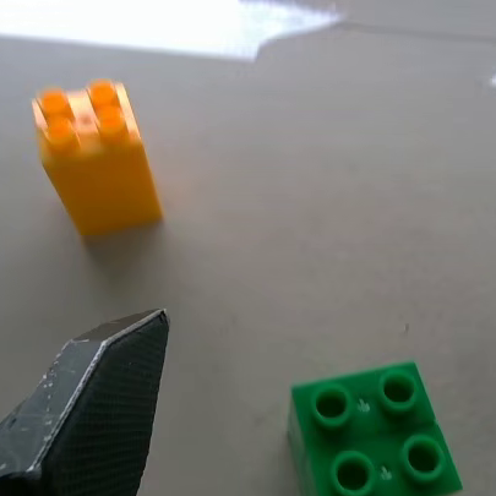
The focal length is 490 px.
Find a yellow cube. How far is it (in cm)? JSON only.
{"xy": [93, 158], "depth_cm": 15.5}
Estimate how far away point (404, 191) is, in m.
0.20
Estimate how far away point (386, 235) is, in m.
0.18
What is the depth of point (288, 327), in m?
0.16
